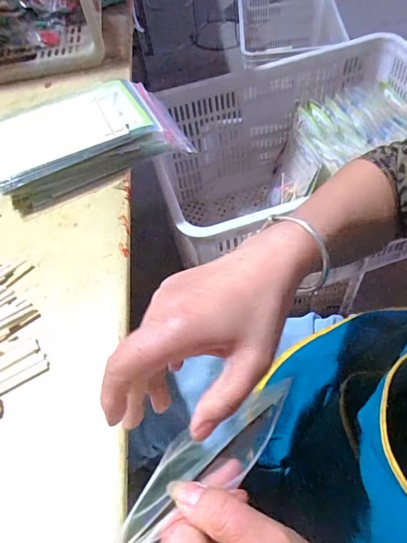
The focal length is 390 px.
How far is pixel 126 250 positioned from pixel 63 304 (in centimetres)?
9.4

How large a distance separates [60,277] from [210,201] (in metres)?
0.658

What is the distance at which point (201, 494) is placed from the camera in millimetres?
216

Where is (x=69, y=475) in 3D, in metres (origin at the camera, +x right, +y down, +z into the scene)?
(-0.114, 0.173, 0.339)

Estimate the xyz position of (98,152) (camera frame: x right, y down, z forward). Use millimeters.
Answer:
(-135, -154, 513)

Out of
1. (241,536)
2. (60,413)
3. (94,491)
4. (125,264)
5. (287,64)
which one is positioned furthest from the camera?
(287,64)

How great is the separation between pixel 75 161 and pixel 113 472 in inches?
14.43

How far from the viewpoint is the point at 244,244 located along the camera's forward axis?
27.8cm

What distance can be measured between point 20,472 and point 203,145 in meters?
0.824

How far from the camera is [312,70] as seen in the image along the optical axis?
0.906m

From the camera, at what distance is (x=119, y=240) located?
475mm

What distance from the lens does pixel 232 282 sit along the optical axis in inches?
9.63

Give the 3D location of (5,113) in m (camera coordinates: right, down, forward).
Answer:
(-0.341, -0.273, 0.693)

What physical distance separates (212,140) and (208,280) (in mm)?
803

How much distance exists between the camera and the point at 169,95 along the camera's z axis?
2.708 feet

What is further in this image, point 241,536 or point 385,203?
point 385,203

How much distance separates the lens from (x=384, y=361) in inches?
15.65

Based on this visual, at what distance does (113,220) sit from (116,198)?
38 mm

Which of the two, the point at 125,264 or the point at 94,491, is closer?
the point at 94,491

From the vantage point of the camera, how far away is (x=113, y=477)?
0.328 metres

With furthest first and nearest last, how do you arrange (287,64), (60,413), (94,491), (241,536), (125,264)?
(287,64) > (125,264) > (60,413) > (94,491) > (241,536)

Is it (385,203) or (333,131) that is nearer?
(385,203)

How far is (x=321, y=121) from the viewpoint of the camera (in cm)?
89.1
